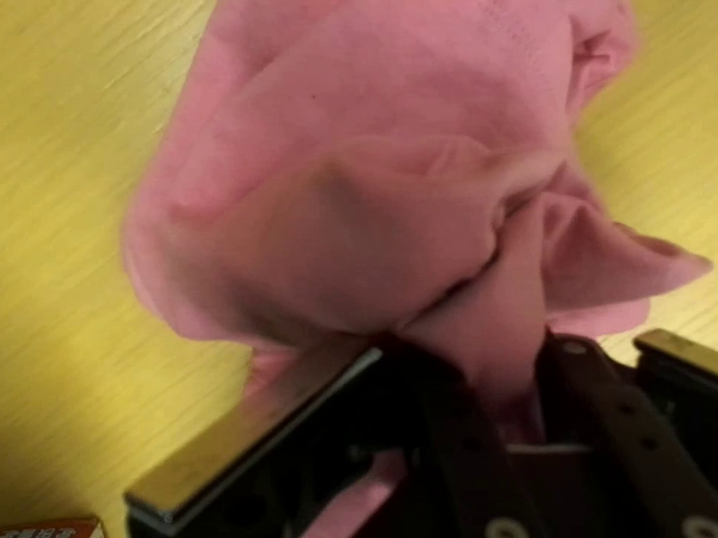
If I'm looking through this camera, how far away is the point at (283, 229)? Approx. 0.139 m.
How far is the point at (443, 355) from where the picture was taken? Approx. 0.123 m.
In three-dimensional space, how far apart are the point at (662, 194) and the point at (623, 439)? Approx. 0.153 m.
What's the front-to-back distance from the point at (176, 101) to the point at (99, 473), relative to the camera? Approx. 0.039 m.
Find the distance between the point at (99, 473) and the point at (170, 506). Approx. 0.184 m.
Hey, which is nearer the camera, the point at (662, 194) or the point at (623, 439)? The point at (623, 439).
